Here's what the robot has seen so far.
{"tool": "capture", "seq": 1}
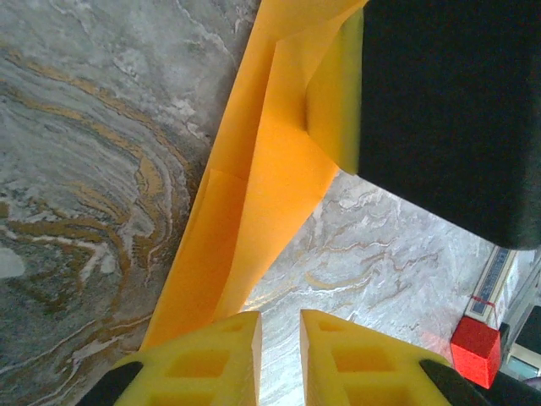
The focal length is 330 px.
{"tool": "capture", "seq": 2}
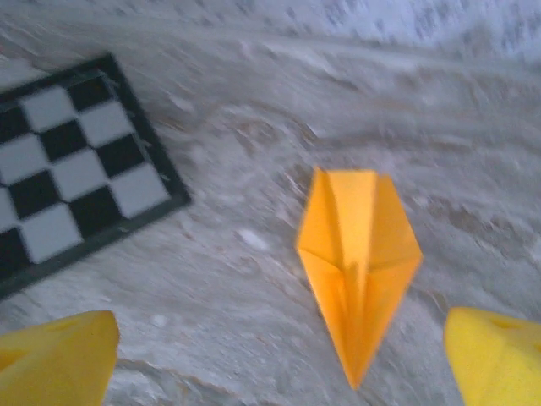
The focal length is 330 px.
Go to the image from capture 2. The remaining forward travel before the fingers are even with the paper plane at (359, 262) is 7.0 inches.
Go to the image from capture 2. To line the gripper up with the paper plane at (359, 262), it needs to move 2.9 inches right.
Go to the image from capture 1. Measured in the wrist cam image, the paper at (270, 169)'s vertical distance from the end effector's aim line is 1.4 inches up.
